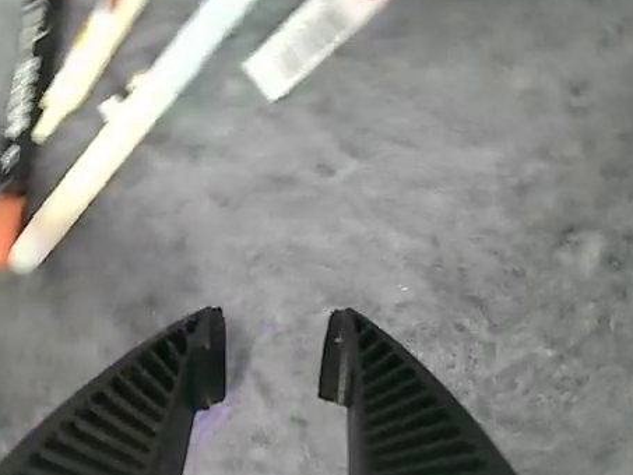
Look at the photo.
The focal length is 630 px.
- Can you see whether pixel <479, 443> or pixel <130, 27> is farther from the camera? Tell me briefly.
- Looks like pixel <130, 27>.
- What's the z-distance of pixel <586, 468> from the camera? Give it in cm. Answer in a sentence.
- The camera is 24.8 centimetres from pixel <586, 468>.
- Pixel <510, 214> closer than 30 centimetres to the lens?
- Yep.
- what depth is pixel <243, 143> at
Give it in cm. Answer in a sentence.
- The camera is 21.8 centimetres from pixel <243, 143>.
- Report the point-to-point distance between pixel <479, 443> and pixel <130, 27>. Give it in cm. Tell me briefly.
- ~17.7 centimetres
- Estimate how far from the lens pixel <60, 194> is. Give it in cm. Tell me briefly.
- About 21.5 centimetres from the camera.
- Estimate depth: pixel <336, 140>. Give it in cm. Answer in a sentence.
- Its depth is about 21.8 centimetres.
